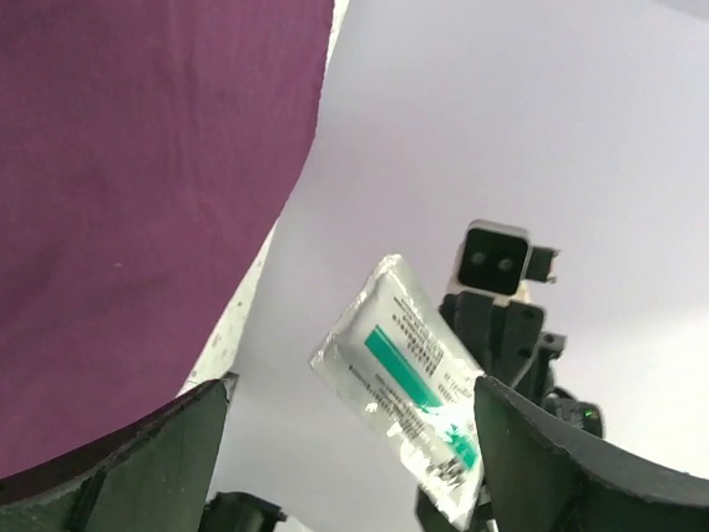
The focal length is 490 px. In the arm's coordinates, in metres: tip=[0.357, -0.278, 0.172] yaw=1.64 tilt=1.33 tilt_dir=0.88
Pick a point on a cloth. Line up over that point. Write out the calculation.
Cloth: pixel (142, 130)
Spot straight below the gripper: (350, 383)
Error right in the picture ≈ 0.076 m (measured parallel to the ground, though from here the point appears left of the landing spot)
Error up in the picture ≈ -0.135 m (measured parallel to the ground, though from here the point appears above the landing spot)
Picture right, in the arm's axes = (cos(yaw), sin(yaw)) = (cos(1.64), sin(1.64)) = (-0.069, 0.998)
Picture up, in the arm's axes = (-sin(yaw), cos(yaw)) = (-0.998, -0.069)
Move = error right × picture right + error up × picture up = 0.076 × (-0.069, 0.998) + (-0.135) × (-0.998, -0.069) = (0.129, 0.085) m
Target = tip + move = (0.357, -0.278) + (0.129, 0.085) = (0.486, -0.193) m
Distance to move = √(0.129² + 0.085²) = 0.154 m
Already lined up (within 0.02 m)? 0.154 ≥ 0.02, so no
